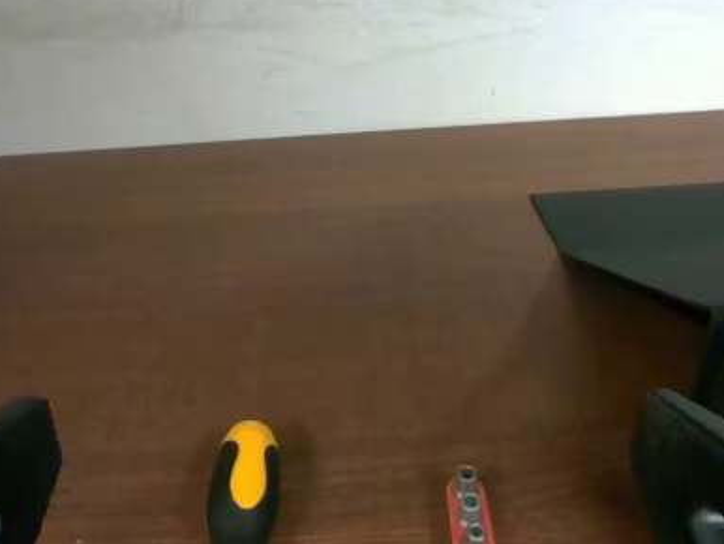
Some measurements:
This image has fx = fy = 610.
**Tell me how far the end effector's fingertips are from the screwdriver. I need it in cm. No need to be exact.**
About 17 centimeters from the screwdriver.

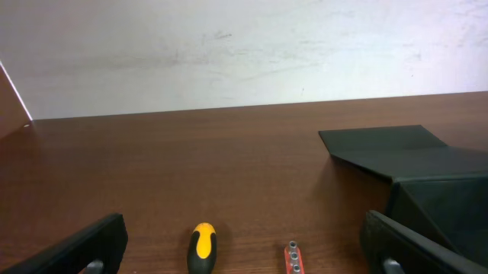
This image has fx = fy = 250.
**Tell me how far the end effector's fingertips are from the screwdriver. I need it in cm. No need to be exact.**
About 17 centimeters from the screwdriver.

